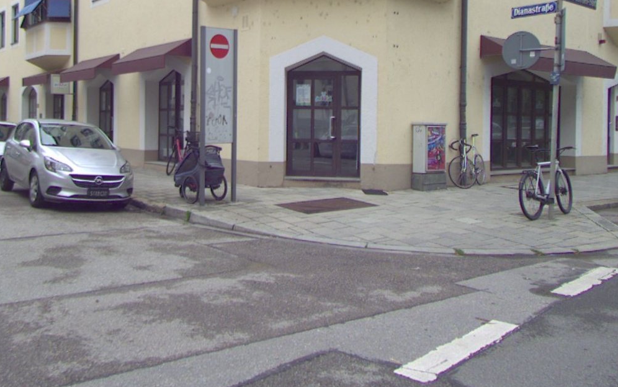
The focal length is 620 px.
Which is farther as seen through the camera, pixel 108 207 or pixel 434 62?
pixel 434 62

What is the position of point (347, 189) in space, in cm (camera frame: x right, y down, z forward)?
(71, -8, 1231)

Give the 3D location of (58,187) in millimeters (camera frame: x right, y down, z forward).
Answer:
(-4022, -58, 9494)

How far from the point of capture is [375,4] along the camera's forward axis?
1220cm

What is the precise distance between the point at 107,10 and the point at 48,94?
21.1ft

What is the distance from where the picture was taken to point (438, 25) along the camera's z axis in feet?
43.7

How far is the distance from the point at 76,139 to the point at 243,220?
459 centimetres

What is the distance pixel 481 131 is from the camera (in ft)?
47.4

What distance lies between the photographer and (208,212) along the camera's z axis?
9.53 m

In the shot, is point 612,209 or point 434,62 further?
point 434,62

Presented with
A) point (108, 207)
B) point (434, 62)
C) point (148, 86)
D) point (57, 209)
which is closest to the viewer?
point (57, 209)

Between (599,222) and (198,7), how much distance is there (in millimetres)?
9184

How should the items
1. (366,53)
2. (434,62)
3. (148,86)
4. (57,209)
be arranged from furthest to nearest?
(148,86)
(434,62)
(366,53)
(57,209)

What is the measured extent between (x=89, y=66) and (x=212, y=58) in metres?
9.00

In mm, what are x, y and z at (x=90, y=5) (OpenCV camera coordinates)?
(-7187, -5906, 19063)

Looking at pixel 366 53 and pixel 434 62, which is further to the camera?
pixel 434 62

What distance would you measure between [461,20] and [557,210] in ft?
16.5

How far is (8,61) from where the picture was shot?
87.1 feet

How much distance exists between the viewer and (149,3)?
52.4 feet

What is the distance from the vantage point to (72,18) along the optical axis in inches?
800

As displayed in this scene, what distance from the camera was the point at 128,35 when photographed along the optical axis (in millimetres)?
17027

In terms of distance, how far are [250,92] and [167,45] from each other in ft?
11.0

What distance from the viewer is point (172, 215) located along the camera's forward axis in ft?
32.4
